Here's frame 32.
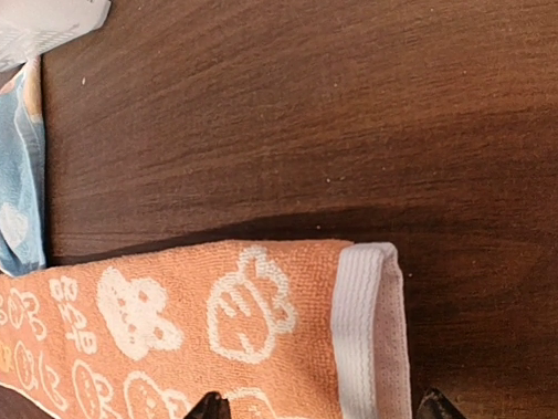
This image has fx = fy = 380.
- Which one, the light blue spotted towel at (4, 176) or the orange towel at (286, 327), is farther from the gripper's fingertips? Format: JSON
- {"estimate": "light blue spotted towel"}
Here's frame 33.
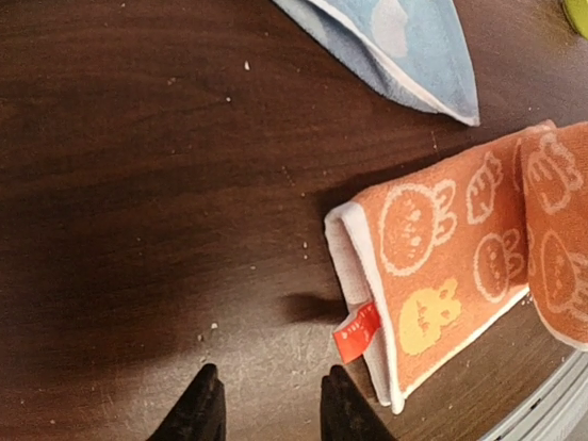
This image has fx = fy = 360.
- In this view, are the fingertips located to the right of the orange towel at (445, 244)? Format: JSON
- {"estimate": false}
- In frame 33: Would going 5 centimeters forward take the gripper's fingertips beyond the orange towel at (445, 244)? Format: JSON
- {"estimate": false}
